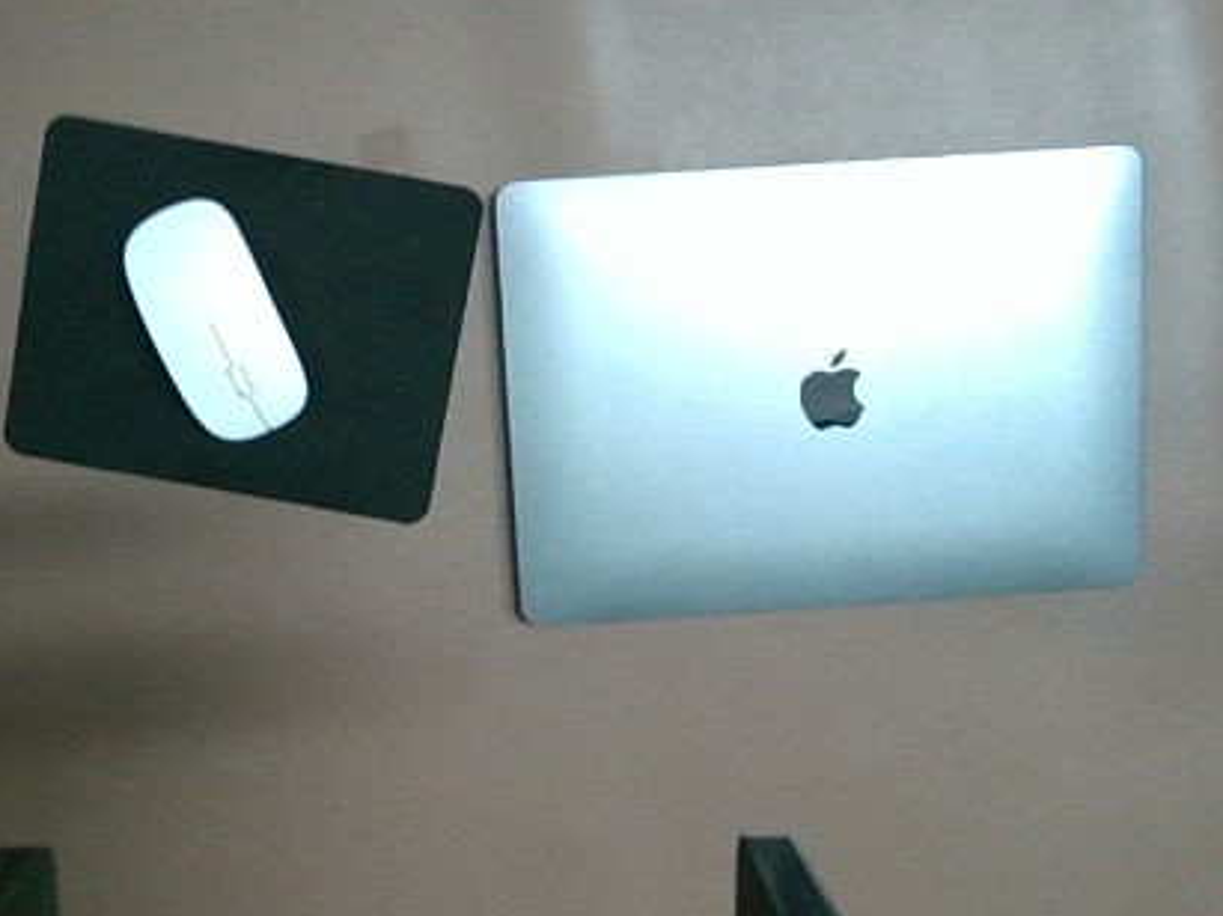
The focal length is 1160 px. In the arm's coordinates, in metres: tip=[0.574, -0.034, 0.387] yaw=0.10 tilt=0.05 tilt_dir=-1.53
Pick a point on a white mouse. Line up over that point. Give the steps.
White mouse: at (200, 292)
Where the gripper would land: (457, 454)
Offset right in the picture ≈ -0.114 m
Offset up in the picture ≈ 0.080 m
Picture right, in the arm's axes = (cos(yaw), sin(yaw)) = (cos(0.10), sin(0.10)) = (0.995, 0.100)
Picture up, in the arm's axes = (-sin(yaw), cos(yaw)) = (-0.100, 0.995)
Move = offset right × picture right + offset up × picture up = -0.114 × (0.995, 0.100) + 0.080 × (-0.100, 0.995) = (-0.121, 0.068) m
Goal = tip + move = (0.574, -0.034) + (-0.121, 0.068) = (0.453, 0.034) m
Length of the move = √((-0.121)² + 0.068²) = 0.139 m
Lined up to begin with (within 0.02 m)? 0.139 ≥ 0.02, so no
